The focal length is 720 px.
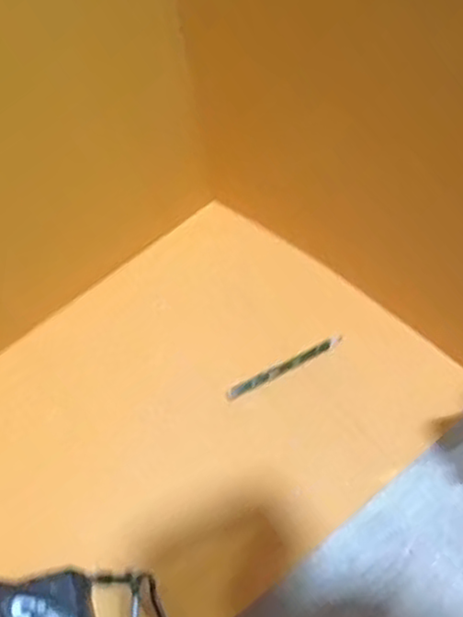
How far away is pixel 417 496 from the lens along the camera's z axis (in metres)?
0.56

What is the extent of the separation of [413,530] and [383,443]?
0.07 meters

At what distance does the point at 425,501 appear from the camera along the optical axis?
21.97 inches

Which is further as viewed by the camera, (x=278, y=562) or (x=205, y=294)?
(x=205, y=294)

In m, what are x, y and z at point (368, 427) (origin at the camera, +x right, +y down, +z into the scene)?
(0.110, 0.096, 0.568)

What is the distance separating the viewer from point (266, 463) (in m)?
0.56

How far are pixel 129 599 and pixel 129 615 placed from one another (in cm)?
1.2

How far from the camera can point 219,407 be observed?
1.914 ft

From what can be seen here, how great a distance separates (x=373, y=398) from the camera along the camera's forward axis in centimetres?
57.7

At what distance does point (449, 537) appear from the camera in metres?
0.55

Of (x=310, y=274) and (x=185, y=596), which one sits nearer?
(x=185, y=596)

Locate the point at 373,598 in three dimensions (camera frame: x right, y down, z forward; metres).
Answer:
(0.109, 0.223, 0.533)

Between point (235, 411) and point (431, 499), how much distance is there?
173 millimetres

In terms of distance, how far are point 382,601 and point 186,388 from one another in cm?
22.8

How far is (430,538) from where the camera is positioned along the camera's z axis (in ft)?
1.80

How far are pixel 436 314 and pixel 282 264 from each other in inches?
5.45

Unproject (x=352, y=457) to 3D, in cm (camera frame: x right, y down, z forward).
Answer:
(9.6, 11.9, 56.1)

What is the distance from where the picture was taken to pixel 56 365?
59.3cm

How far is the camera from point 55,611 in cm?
48.4

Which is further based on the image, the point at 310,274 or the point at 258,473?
the point at 310,274
